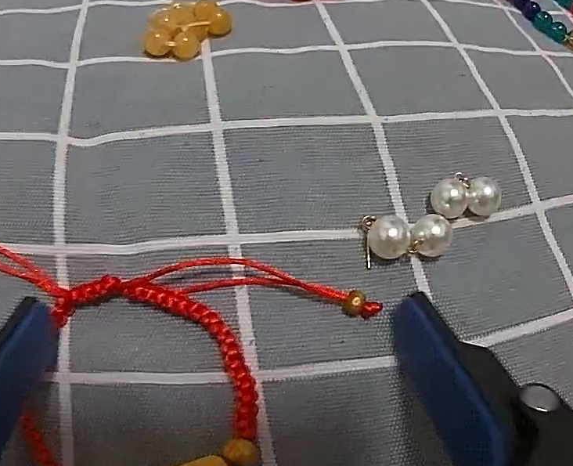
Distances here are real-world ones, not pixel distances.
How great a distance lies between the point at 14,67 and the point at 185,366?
4.81 inches

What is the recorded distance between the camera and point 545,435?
0.214 feet

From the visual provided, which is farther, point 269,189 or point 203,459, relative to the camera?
point 269,189

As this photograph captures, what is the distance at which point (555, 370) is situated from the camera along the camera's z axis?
118mm

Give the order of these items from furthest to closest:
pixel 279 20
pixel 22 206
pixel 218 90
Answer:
pixel 279 20 → pixel 218 90 → pixel 22 206

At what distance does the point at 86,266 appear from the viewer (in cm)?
11.9

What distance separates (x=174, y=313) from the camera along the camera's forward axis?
11.8 centimetres

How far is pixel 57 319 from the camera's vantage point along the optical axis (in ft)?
0.37

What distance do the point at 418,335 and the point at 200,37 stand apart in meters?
0.13

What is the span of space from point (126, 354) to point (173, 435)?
0.91 inches

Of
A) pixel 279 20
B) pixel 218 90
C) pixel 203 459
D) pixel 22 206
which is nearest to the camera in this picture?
pixel 203 459

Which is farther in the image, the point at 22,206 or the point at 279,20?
the point at 279,20

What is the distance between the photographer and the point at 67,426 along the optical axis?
3.98 inches

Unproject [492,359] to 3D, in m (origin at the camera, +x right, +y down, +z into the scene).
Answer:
(0.041, 0.026, 0.087)

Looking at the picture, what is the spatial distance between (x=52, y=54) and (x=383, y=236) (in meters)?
0.13

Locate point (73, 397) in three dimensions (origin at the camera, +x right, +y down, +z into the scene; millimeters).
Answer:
(-50, 41, 105)

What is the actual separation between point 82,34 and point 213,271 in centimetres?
10.9

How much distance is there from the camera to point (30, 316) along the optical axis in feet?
0.31

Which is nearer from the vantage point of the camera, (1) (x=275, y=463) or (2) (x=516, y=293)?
(1) (x=275, y=463)

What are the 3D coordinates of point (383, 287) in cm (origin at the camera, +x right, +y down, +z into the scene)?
(2.6, 1.5, 12.6)

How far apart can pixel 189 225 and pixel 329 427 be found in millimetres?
64

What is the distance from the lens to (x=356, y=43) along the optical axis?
0.17 m

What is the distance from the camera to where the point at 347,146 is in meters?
0.14
